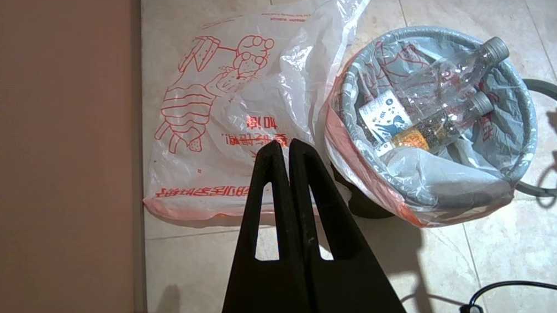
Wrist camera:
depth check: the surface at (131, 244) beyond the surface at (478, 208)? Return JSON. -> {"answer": true}
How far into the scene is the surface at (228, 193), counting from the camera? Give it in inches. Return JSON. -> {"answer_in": 24.6}
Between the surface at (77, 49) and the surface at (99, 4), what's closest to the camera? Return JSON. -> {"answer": "surface at (77, 49)"}
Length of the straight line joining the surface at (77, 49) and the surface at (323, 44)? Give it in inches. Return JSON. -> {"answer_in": 13.7}
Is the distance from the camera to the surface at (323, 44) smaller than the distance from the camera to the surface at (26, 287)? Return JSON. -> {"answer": false}
